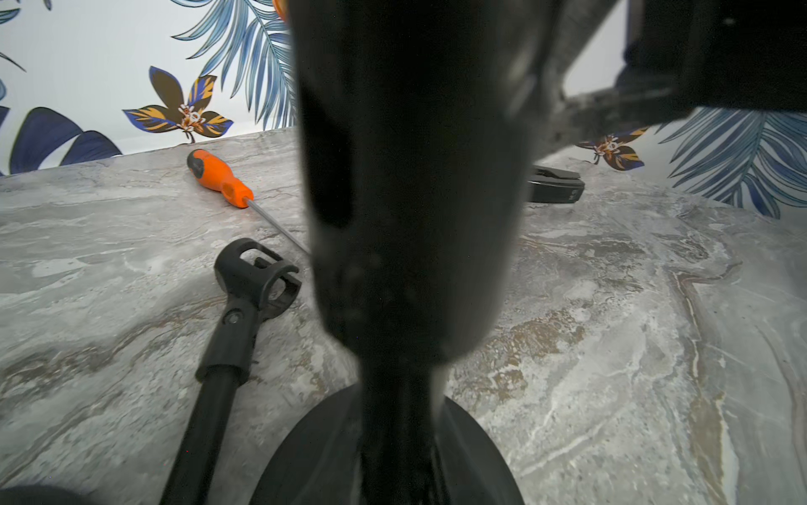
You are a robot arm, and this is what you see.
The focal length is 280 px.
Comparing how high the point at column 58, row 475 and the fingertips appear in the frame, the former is lower.
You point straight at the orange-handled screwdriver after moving 19.5 cm left and 1.3 cm up.
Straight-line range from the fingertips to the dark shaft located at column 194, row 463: 9.2 cm.
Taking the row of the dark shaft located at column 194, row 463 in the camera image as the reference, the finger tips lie above it.
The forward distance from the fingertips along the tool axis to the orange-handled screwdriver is 23.1 cm.
